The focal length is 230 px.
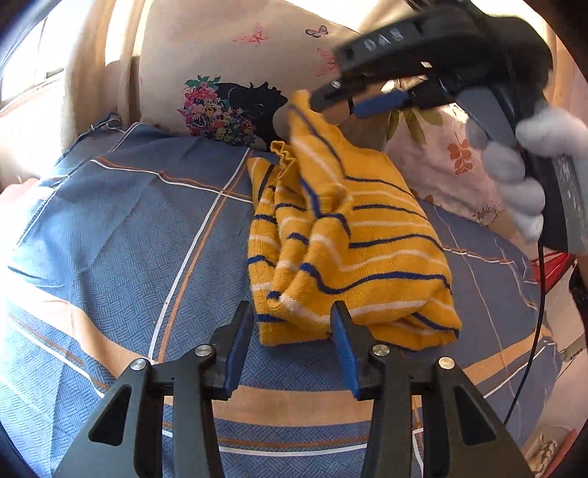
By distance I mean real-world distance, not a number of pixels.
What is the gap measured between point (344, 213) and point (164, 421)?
175mm

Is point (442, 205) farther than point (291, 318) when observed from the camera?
Yes

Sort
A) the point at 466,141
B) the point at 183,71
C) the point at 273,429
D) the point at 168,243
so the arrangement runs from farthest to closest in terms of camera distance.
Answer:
the point at 466,141 > the point at 183,71 > the point at 168,243 > the point at 273,429

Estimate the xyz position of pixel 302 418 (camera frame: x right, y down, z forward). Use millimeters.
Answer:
(6, 108, 113)

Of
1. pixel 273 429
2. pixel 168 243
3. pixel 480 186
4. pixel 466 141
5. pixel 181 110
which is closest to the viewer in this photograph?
pixel 273 429

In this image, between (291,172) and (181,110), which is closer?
(291,172)

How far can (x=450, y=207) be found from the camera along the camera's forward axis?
43.6 centimetres

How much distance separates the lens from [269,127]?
0.300 metres

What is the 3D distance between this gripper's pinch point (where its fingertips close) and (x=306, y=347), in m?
0.044

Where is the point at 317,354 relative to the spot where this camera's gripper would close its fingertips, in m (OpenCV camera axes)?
(0.018, 0.042, 0.019)

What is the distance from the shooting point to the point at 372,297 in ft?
0.426

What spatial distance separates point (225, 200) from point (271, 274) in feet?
0.434

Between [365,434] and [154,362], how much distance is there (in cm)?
14.8

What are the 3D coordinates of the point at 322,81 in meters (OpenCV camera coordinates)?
(0.039, -0.217, 0.236)

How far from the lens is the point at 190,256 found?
7.07 inches

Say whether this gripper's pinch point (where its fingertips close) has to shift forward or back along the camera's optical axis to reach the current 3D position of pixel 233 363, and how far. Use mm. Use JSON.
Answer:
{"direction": "back", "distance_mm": 58}

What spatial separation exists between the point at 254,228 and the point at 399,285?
4.62 inches

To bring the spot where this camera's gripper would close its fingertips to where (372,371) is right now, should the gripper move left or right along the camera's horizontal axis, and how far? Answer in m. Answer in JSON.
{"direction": "right", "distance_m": 0.028}

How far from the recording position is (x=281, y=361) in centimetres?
14.0

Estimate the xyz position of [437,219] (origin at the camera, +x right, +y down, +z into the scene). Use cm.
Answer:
(28.5, -5.4, 37.9)

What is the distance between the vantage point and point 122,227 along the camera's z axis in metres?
0.174

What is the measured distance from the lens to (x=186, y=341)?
0.130m

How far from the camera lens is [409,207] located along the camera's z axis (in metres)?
0.205

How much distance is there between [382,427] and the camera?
41mm

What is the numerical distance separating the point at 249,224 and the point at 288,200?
64 millimetres

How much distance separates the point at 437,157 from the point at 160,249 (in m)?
0.464

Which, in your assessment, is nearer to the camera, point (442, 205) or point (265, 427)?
point (265, 427)
